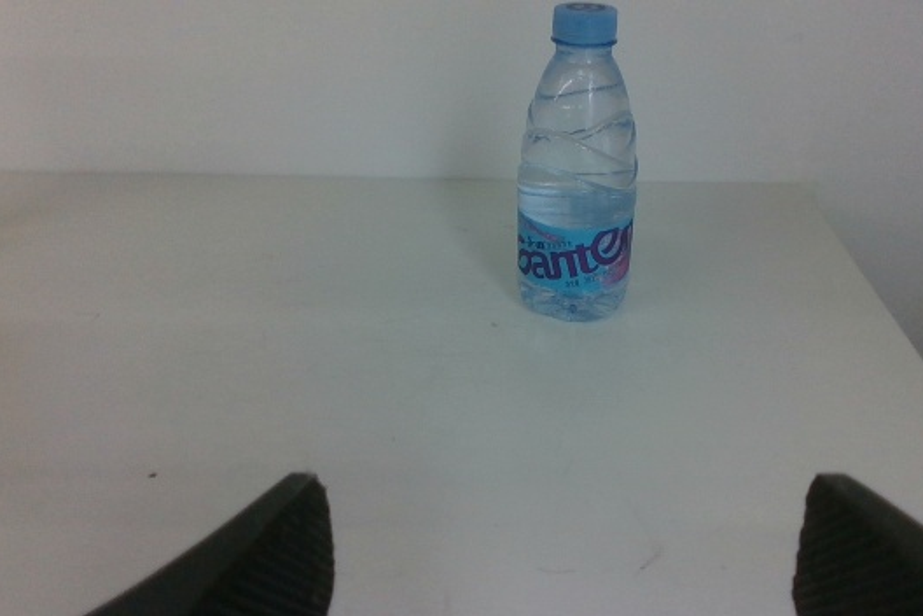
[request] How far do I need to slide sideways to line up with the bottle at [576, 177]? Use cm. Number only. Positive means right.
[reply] 1.7
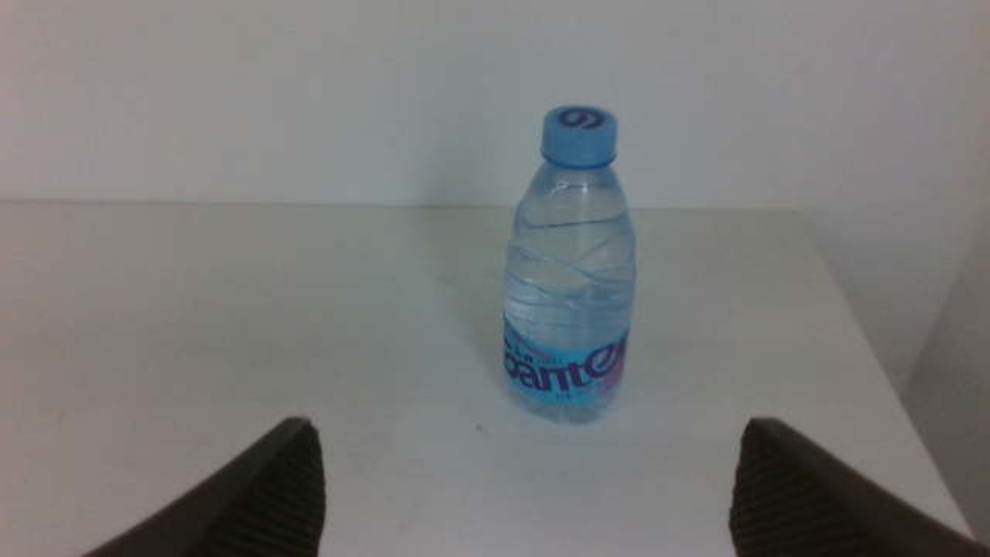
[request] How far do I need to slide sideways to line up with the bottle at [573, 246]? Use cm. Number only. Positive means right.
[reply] 2.7
